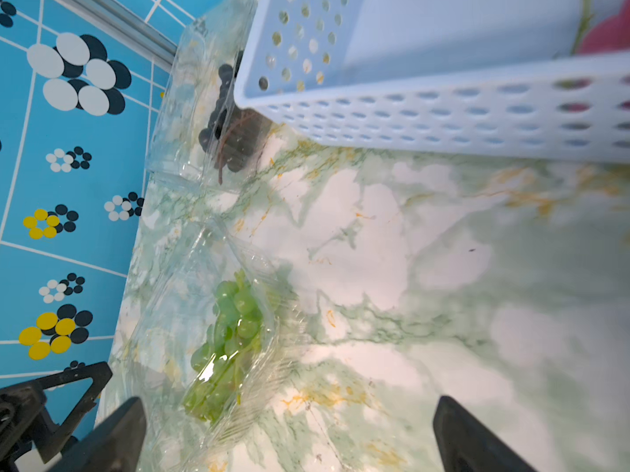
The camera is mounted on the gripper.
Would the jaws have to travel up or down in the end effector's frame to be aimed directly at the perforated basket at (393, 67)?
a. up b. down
a.
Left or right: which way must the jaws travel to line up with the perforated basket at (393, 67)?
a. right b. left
a.
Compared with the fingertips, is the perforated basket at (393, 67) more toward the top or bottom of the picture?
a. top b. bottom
a.
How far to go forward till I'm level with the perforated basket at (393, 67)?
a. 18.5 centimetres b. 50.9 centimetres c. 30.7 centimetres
a.
